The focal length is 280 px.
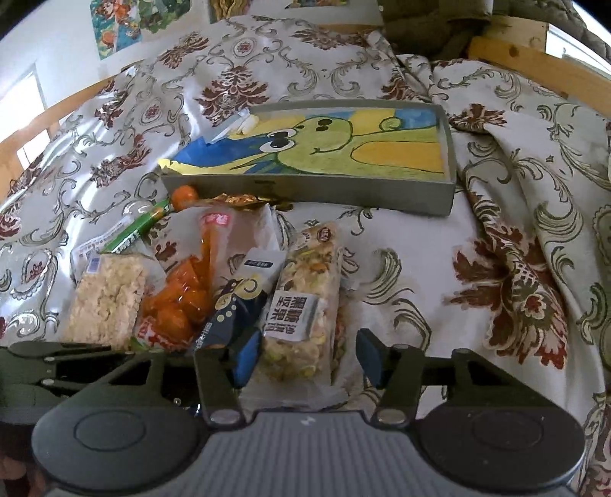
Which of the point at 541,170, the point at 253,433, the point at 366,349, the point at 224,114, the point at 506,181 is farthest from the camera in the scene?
the point at 224,114

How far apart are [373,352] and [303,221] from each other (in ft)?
0.560

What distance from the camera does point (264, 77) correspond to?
1.706ft

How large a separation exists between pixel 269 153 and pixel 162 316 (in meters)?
0.282

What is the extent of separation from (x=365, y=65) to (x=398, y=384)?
2.249ft

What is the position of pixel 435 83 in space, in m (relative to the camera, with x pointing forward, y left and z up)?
(0.426, -0.246, 0.351)

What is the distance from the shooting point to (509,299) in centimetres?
16.9

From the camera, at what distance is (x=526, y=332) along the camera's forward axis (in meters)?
0.134

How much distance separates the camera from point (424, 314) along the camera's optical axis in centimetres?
18.8

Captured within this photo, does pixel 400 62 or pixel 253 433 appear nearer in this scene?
pixel 253 433

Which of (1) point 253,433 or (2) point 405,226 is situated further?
(2) point 405,226

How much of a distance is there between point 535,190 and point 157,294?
13.54 inches

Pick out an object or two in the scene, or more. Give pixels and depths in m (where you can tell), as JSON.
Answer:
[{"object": "clear nut bar", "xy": [305, 306]}, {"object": "patterned bedspread", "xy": [267, 69], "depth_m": 0.523}, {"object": "shallow grey tray", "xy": [449, 183], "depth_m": 0.218}, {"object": "small pale packet", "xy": [244, 124], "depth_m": 0.468}]

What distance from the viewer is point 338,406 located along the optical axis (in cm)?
14.7

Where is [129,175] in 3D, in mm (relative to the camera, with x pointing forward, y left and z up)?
(375, 290, 145)

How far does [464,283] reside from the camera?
195 mm

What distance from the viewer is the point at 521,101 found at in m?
0.285

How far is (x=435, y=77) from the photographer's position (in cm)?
43.1
